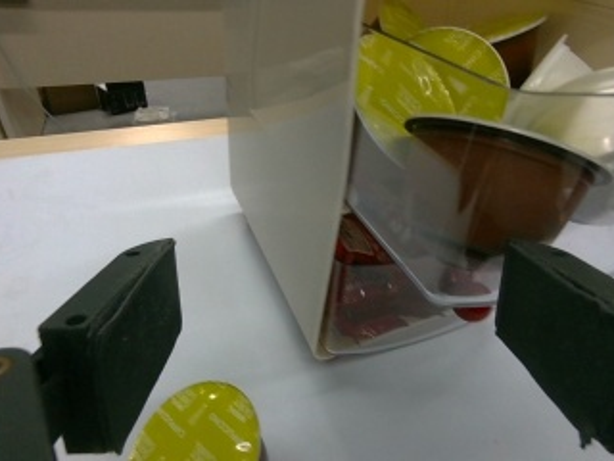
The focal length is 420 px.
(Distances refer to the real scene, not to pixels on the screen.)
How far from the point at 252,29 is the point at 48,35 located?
59.41 inches

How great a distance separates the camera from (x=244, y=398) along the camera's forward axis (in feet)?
0.50

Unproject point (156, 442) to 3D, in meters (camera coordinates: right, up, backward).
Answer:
(-0.055, -0.078, -0.151)

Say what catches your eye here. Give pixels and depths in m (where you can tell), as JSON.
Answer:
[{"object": "dispenser", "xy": [292, 145], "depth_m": 0.173}, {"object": "brown capsule", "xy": [501, 183]}]

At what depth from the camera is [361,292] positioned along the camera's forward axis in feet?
0.58

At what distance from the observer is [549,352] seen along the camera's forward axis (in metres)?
0.08

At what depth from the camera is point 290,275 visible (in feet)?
0.68

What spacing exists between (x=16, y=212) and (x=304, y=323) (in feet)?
0.80

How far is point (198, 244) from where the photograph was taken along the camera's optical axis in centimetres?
28.6

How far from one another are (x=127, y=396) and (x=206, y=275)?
0.19 m

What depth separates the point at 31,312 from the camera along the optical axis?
23.2 cm

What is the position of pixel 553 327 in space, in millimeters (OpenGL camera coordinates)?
(46, -18, -78)

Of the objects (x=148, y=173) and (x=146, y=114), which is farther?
(x=146, y=114)

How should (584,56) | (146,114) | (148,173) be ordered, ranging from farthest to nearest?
(146,114) > (148,173) > (584,56)

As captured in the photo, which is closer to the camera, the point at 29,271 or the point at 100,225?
the point at 29,271

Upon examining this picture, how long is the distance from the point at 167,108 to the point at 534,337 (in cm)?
223.5

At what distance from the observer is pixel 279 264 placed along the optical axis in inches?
8.81

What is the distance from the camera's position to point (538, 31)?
188 millimetres
